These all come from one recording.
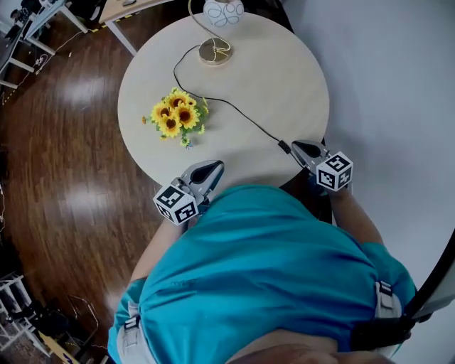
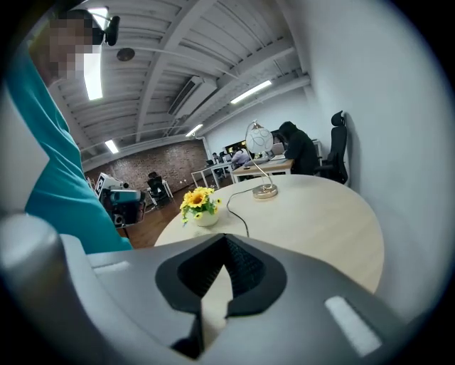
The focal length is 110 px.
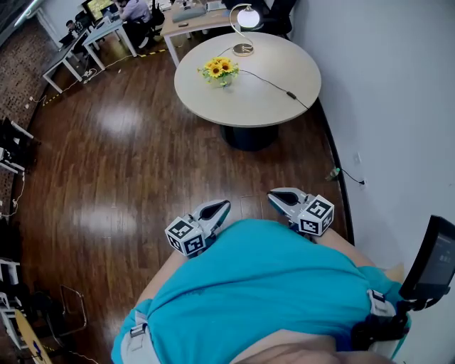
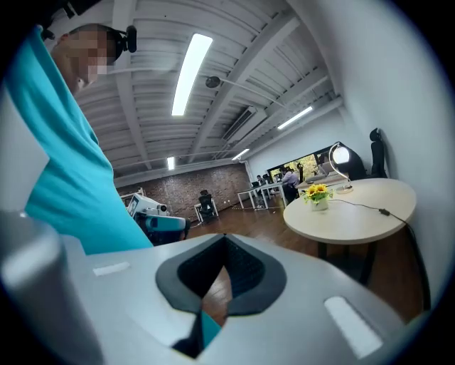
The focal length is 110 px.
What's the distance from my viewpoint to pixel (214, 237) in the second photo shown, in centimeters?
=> 9.5 cm.
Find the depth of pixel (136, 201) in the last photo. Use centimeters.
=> 29.7 cm.
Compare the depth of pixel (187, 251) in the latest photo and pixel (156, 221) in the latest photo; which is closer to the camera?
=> Pixel (187, 251) in the latest photo.
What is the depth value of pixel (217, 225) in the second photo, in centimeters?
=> 51.4 cm.
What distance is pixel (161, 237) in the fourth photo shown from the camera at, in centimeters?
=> 26.2 cm.
